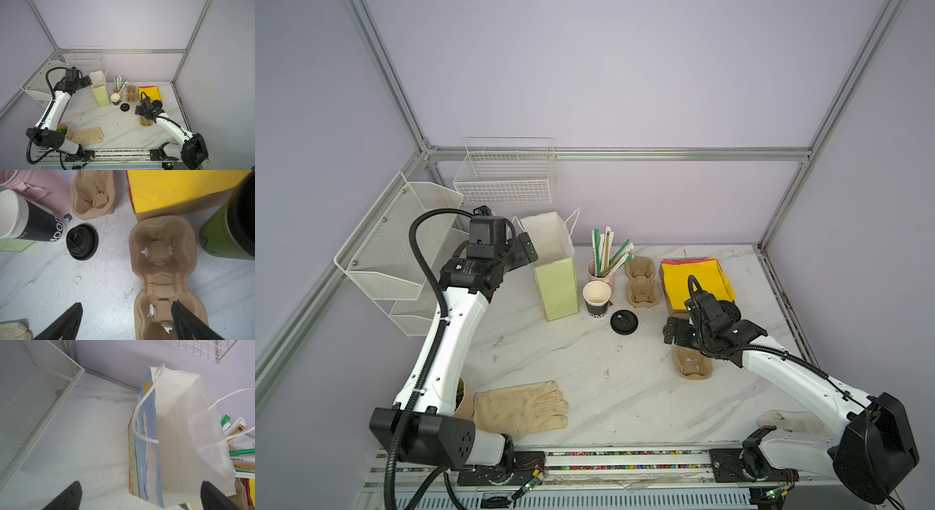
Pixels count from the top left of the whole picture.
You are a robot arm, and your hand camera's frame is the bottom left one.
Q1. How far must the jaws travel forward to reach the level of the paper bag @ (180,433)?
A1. 202 mm

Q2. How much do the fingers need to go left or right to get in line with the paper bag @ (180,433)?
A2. 97 mm right

